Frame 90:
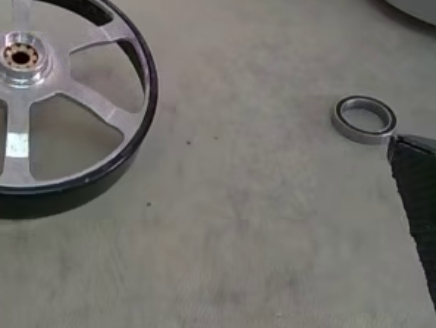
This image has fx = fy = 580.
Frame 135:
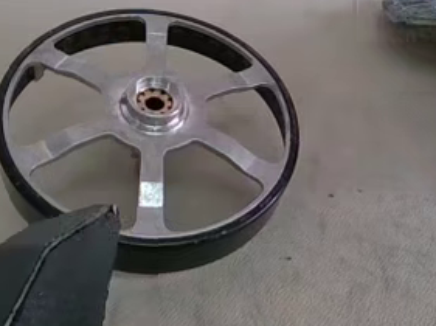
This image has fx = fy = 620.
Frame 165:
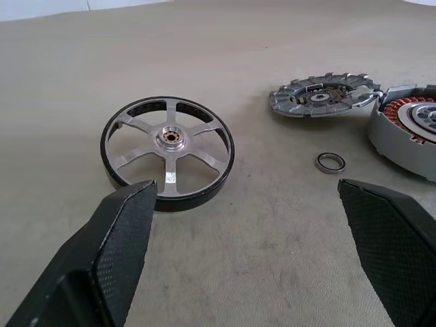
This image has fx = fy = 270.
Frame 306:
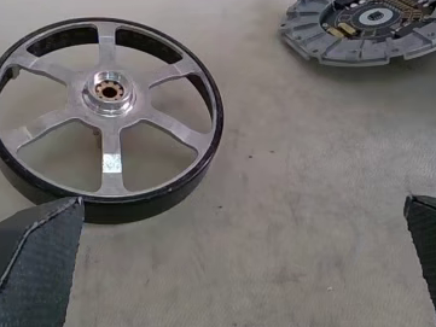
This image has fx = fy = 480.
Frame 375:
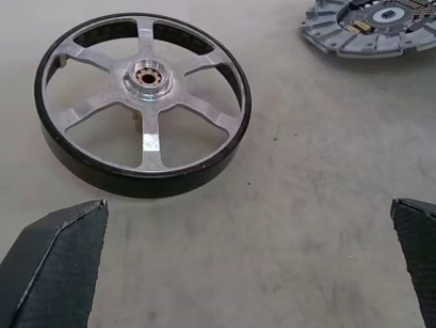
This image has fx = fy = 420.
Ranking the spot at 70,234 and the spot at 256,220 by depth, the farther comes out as the spot at 256,220.
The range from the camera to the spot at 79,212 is 0.09 m.
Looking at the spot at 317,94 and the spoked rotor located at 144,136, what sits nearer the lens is the spoked rotor located at 144,136.
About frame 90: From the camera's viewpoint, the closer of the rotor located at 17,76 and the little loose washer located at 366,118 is the rotor.
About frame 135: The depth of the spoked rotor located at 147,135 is 0.15 m.
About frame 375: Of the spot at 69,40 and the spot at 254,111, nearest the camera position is the spot at 69,40.
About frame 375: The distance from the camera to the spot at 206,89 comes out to 0.18 m.
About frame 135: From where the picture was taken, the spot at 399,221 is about 0.16 m away.
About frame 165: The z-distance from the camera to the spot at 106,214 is 0.07 m.
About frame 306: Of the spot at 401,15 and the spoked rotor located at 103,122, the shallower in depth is the spoked rotor located at 103,122.
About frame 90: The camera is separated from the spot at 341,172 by 0.18 m.
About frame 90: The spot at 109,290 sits 0.14 m from the camera.
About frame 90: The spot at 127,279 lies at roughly 0.14 m from the camera.
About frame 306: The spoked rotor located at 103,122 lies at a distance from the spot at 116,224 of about 0.03 m.
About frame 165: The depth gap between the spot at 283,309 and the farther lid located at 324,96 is 0.11 m.
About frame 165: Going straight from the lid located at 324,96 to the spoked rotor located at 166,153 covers 0.15 m.
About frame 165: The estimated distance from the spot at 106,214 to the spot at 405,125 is 0.20 m.
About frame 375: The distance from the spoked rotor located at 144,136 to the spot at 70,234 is 0.06 m.
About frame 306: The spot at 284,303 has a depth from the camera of 0.13 m.
